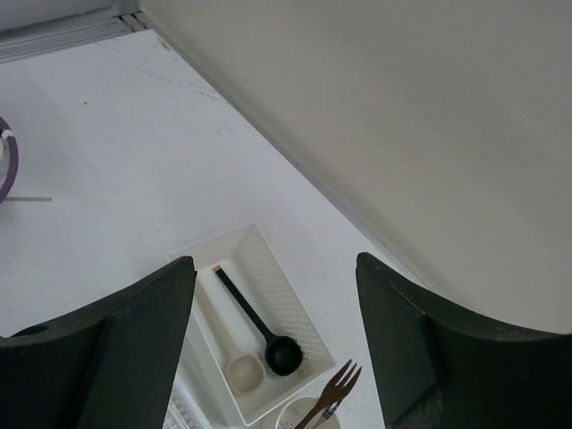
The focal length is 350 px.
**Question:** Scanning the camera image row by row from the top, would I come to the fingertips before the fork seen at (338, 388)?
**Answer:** Yes.

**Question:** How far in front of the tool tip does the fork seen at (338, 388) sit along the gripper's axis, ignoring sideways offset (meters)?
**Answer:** About 0.018 meters along the axis.

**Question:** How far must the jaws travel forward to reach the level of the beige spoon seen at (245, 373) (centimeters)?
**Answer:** 5.2 centimeters or so.

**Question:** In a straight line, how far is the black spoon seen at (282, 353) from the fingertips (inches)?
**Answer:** The gap is 13.2 inches.

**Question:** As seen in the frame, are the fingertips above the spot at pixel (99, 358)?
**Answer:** Yes.

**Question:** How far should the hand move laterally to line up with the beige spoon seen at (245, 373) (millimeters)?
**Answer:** For the beige spoon seen at (245, 373): 48 millimeters to the left.

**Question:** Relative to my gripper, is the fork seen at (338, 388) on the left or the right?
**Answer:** Right, as far as I can tell.

